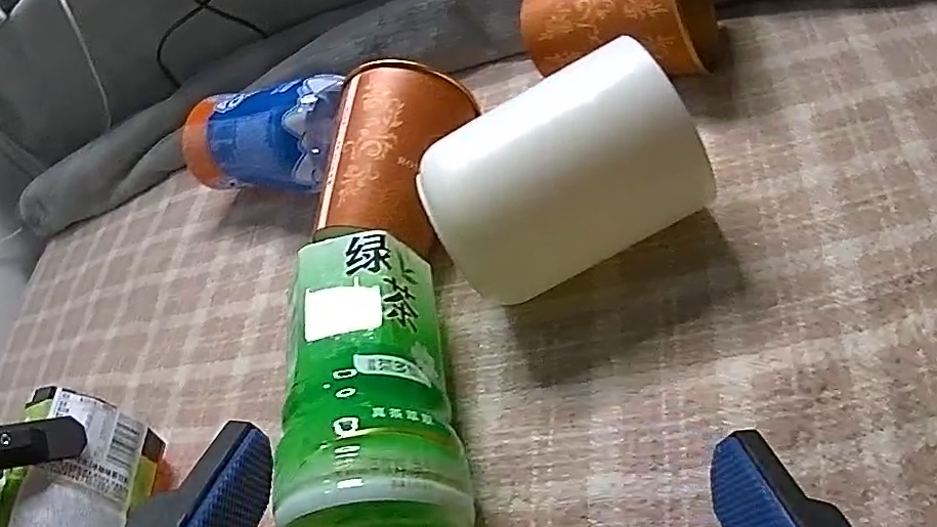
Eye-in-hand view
If the plastic bottle @ (263, 137) is towed to the right on screen, is it being pulled toward the white cup?
[A] no
[B] yes
Answer:
B
Towing the plastic bottle @ (263, 137) and the white cup away from the lens together, is the plastic bottle @ (263, 137) the trailing one?
[A] no
[B] yes
Answer:
A
If the white cup were pushed toward the left edge of the photo, would it get horizontally farther from the green bottle @ (371, 475)?
[A] no
[B] yes
Answer:
A
Does the plastic bottle @ (263, 137) miss out on being the less distant of it and the white cup from the lens?
[A] no
[B] yes
Answer:
B
